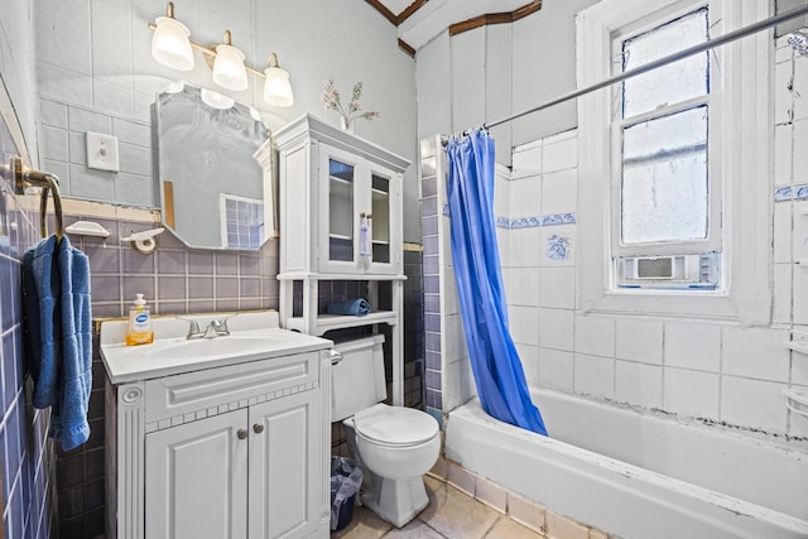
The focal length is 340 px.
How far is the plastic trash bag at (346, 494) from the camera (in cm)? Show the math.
Edges: (343, 456), (343, 529)
Physical size ≈ 32.2 cm
Size in the image = 529 - 456 = 73 px
Distance = focal length * physical size / size in the image = 340 * 32.2 / 73 = 150.0 cm
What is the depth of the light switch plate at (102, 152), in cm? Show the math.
Edges: (102, 133), (102, 171)
Physical size ≈ 13.7 cm
Size in the image = 171 - 133 = 38 px
Distance = focal length * physical size / size in the image = 340 * 13.7 / 38 = 122.6 cm
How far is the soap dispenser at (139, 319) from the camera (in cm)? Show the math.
Edges: (139, 293), (139, 345)
Physical size ≈ 18.9 cm
Size in the image = 345 - 293 = 52 px
Distance = focal length * physical size / size in the image = 340 * 18.9 / 52 = 123.6 cm
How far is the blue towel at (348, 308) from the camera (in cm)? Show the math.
Edges: (326, 312), (370, 304)
Physical size ≈ 22.6 cm
Size in the image = sqrt((370 - 326)^2 + (312 - 304)^2) = 45 px
Distance = focal length * physical size / size in the image = 340 * 22.6 / 45 = 170.8 cm
